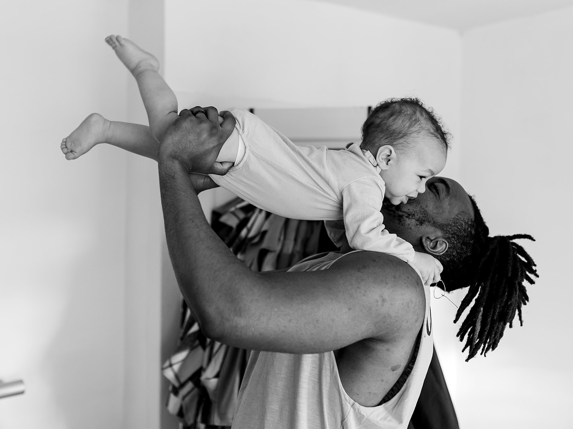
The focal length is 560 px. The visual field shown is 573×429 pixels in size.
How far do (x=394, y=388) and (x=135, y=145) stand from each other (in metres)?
0.63

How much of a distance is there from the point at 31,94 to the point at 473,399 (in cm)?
213

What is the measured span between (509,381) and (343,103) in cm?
134

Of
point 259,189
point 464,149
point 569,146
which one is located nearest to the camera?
point 259,189

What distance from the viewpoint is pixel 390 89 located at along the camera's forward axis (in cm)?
233

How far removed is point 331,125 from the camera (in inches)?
73.3

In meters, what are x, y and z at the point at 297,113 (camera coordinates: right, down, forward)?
(0.04, -0.34, 1.85)

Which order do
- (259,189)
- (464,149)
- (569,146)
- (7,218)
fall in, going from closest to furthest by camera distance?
(259,189), (7,218), (569,146), (464,149)

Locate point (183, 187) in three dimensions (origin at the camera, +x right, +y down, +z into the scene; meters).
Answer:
(-0.15, -0.04, 0.81)

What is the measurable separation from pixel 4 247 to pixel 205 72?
86 centimetres

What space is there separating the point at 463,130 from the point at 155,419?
174 cm

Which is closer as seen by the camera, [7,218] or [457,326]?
[7,218]

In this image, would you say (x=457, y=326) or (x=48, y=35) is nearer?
(x=48, y=35)

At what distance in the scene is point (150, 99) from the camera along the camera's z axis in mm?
974

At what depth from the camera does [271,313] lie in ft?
2.41

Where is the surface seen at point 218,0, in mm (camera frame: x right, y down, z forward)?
(-234, -733, 1916)

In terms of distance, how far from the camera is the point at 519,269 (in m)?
1.11

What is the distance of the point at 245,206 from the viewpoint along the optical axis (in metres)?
1.89

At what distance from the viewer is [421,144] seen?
1054 mm

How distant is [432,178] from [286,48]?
104 centimetres

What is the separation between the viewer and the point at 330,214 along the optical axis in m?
1.00

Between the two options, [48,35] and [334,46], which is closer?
[48,35]

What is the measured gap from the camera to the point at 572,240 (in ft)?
6.89
